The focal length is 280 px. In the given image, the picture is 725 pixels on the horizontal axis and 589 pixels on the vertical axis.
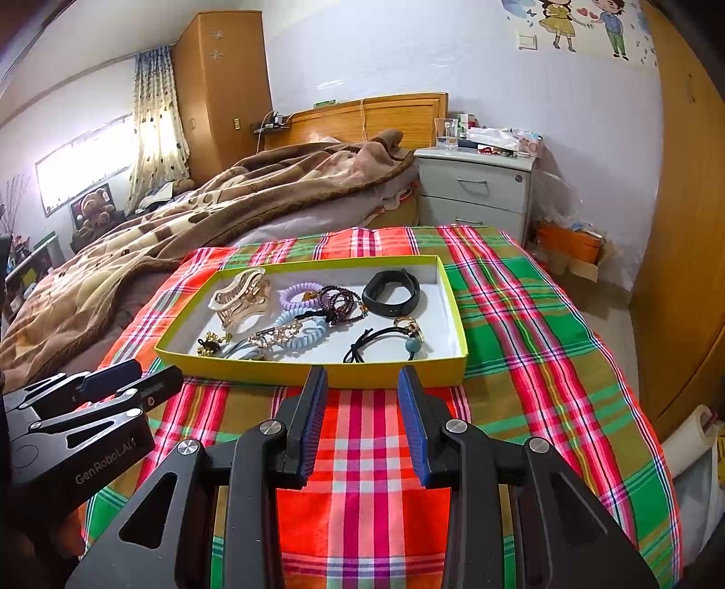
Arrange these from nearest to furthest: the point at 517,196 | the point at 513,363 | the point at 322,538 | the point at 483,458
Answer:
the point at 483,458 < the point at 322,538 < the point at 513,363 < the point at 517,196

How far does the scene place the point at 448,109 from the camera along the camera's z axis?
42.52 inches

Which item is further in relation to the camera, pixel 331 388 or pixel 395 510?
pixel 331 388

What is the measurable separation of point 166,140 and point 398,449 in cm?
285.4

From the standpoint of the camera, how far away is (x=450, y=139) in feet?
2.62

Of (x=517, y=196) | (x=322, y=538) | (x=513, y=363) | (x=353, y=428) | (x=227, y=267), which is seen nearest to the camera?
(x=322, y=538)

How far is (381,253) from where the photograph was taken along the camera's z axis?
378mm

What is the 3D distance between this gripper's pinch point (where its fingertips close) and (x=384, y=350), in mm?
108

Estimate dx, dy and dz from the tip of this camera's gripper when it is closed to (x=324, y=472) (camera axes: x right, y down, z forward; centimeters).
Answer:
(-2.4, 7.2, 2.5)

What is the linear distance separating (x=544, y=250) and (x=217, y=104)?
2216mm

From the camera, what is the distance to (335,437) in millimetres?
175

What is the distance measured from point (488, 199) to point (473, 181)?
0.08 m

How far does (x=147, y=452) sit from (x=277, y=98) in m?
2.42

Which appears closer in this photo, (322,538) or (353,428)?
(322,538)

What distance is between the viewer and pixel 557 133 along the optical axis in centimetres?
81.3

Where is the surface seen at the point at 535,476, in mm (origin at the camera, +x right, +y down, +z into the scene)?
(46, 45, 52)

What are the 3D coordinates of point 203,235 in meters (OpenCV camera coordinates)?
(-0.369, -0.161, 0.567)

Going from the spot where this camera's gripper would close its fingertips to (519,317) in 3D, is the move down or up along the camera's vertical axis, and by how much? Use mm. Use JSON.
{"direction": "up", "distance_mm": 23}

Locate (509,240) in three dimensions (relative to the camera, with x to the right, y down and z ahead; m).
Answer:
(0.236, -0.101, 0.389)

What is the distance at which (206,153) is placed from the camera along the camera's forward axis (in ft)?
5.63

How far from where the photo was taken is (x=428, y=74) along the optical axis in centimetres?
103.8

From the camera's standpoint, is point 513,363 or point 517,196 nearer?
point 513,363

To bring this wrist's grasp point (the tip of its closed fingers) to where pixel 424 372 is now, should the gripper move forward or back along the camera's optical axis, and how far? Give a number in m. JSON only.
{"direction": "forward", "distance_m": 0.059}

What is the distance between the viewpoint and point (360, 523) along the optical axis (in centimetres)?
12.5

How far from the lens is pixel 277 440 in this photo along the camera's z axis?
73mm

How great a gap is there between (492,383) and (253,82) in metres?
2.43

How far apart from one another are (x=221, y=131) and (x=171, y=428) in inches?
83.93
